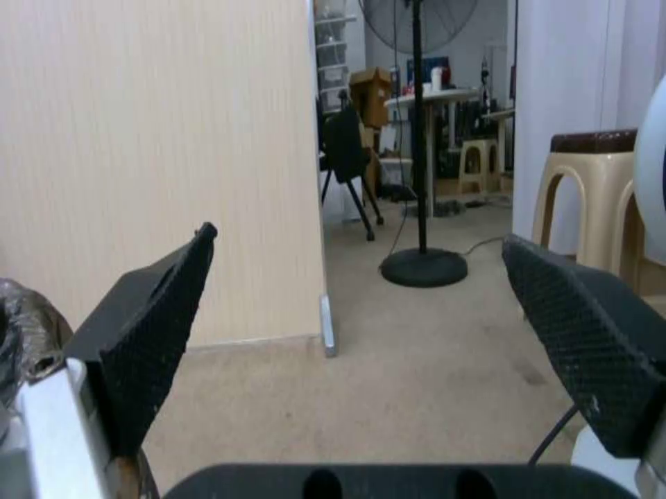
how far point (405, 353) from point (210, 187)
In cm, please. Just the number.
73
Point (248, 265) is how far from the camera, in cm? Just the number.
113
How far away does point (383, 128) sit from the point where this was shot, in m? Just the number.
4.14
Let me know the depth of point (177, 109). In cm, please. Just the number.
105
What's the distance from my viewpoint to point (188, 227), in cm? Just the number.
110
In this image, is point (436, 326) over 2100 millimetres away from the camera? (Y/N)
N
